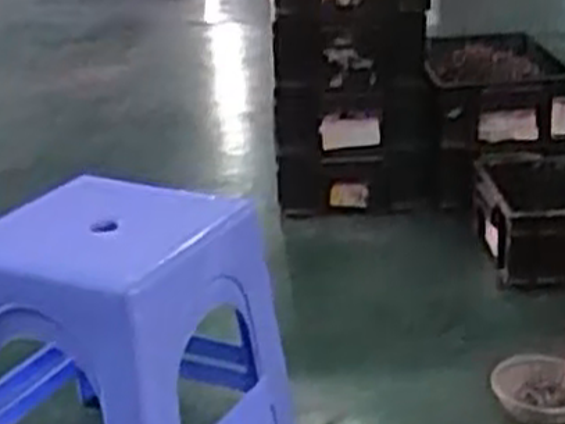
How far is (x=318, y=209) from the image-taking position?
6.276ft

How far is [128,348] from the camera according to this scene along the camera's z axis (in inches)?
35.67

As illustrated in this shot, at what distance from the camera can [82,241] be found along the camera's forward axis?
39.00 inches

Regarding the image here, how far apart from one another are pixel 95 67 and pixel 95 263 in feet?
5.964

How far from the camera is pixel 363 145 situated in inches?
73.58

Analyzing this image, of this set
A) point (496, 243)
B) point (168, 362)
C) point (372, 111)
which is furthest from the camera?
point (372, 111)

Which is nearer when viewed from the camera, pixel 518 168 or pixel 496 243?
pixel 496 243

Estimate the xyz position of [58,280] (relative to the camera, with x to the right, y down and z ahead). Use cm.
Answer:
(-19.1, 5.8, 91.8)

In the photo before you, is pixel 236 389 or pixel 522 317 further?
pixel 522 317

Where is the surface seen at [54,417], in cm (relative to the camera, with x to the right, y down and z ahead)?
(-26.9, 24.3, 126.7)

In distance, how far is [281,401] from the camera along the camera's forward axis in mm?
1131

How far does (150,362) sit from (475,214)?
34.95 inches

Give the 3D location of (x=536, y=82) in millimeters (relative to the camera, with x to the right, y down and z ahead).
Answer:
(459, -233, 1911)

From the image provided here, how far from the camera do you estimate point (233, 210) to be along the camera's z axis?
3.531ft

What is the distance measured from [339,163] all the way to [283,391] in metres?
0.797

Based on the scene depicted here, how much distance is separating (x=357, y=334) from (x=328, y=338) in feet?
0.142

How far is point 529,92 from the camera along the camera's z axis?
1916 millimetres

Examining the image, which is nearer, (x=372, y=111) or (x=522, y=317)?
(x=522, y=317)

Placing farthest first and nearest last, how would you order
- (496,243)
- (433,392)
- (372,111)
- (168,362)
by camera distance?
(372,111), (496,243), (433,392), (168,362)

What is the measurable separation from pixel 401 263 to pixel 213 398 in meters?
0.617

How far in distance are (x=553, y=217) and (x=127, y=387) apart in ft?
2.760

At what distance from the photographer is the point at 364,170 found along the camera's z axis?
1.904 m

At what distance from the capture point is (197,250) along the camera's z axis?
101.3 cm
